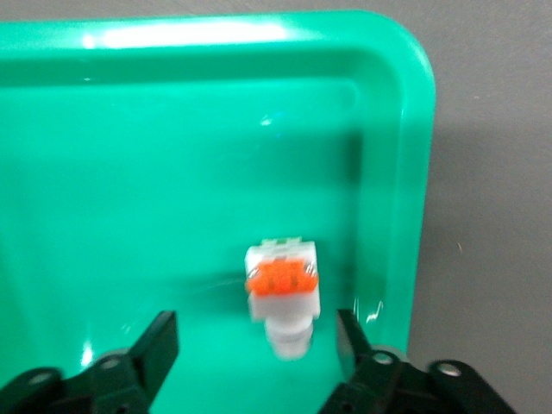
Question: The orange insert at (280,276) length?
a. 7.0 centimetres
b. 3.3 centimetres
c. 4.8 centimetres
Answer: b. 3.3 centimetres

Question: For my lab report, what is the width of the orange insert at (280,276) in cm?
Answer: 1.8 centimetres.

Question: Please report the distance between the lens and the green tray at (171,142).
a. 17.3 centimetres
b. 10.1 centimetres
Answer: a. 17.3 centimetres

